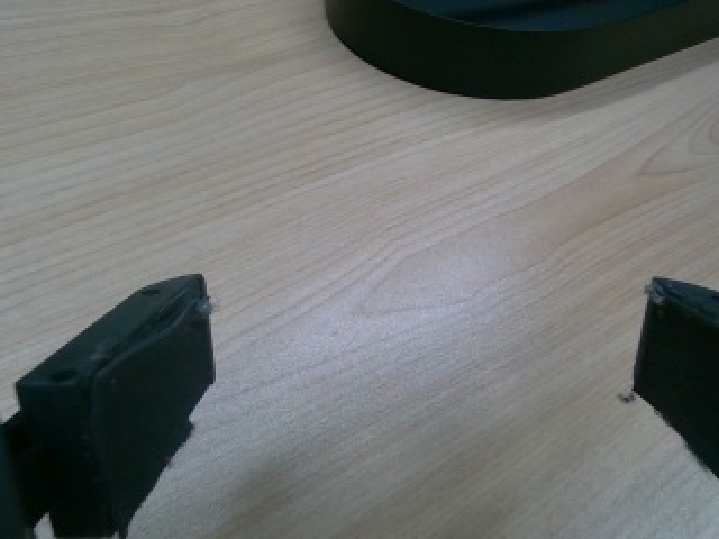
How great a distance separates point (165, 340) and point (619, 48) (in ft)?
0.763

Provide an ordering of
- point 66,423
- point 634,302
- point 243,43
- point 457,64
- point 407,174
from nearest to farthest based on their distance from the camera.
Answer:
point 66,423 < point 634,302 < point 407,174 < point 457,64 < point 243,43

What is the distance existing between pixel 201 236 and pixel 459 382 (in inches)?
3.59

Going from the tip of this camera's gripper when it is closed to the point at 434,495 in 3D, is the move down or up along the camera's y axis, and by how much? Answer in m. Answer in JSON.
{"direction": "down", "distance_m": 0.046}

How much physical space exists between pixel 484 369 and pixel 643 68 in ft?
0.630

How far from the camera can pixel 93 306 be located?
0.459ft

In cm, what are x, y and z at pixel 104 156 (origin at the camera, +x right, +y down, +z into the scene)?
(-9.0, -4.0, 17.6)

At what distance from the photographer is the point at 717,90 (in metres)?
0.226

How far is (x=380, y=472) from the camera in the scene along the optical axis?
0.118 metres

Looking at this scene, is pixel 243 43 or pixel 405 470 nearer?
pixel 405 470

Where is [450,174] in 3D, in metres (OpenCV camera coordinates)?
(0.034, -0.036, 0.181)

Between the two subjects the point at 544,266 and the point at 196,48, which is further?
the point at 196,48

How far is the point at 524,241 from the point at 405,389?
0.069 metres

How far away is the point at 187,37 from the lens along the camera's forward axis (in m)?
0.224

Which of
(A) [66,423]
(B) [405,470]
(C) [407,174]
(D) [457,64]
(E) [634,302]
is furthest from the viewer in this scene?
(D) [457,64]

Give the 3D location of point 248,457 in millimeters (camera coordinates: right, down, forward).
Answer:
(-27, 45, 118)

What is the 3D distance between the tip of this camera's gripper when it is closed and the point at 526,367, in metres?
0.045

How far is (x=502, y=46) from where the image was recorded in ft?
0.638

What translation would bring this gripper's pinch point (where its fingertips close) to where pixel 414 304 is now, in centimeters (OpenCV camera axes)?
(0.3, 0.3, 3.3)

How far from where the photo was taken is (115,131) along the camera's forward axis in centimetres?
18.3

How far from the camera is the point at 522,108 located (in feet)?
0.682

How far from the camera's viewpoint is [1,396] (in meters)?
0.124

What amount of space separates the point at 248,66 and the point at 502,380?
168 millimetres

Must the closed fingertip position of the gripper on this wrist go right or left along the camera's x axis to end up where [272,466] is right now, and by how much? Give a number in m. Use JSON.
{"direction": "left", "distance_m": 0.035}

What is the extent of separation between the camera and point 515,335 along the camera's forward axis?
0.142m

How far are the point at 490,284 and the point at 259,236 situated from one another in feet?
0.247

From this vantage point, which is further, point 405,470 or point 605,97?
point 605,97
